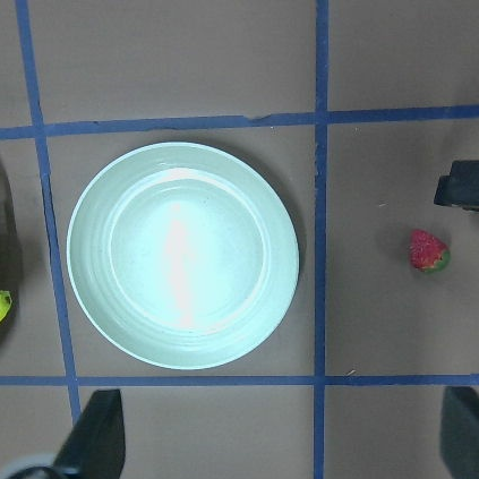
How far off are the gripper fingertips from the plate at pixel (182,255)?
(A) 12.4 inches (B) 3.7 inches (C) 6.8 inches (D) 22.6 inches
(A) 12.4 inches
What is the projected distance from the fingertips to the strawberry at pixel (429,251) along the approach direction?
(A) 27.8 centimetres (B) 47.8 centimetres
(A) 27.8 centimetres
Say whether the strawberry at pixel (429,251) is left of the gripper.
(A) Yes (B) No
(B) No
